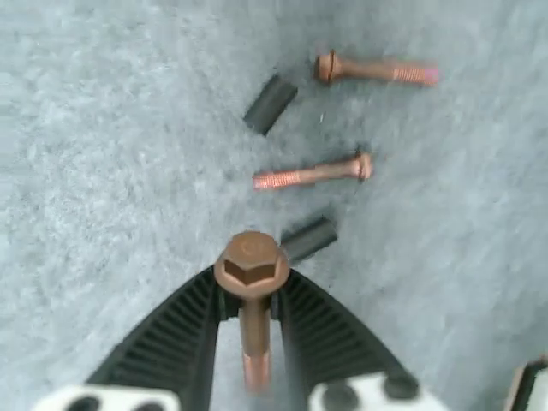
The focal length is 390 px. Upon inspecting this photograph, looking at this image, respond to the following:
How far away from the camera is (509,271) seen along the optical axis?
10.12 inches

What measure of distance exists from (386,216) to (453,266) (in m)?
0.06

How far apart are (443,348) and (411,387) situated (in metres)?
0.22

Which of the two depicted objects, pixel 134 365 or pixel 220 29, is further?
pixel 220 29

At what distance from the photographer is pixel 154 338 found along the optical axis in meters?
0.09

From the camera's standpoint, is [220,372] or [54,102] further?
[220,372]

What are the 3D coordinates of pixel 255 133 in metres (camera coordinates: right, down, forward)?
(-0.011, -0.045, 0.242)

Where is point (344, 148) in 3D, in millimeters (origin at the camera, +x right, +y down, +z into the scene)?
(46, -36, 245)

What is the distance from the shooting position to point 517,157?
24.7 cm

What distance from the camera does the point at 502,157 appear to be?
0.25 metres

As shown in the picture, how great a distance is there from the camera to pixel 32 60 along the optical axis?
0.23m

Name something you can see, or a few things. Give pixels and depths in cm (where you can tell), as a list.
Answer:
- grey carpet (104, 128): 24.1 cm
- copper-coloured hex-head metal bolt (250, 261)

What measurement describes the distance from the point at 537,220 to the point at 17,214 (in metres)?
0.34

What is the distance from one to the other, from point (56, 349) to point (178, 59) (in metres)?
0.21

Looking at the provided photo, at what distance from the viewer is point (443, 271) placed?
0.841 ft

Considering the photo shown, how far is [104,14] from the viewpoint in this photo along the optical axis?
0.23m

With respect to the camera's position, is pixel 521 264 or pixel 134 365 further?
pixel 521 264

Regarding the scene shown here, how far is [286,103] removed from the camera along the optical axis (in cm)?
22.7
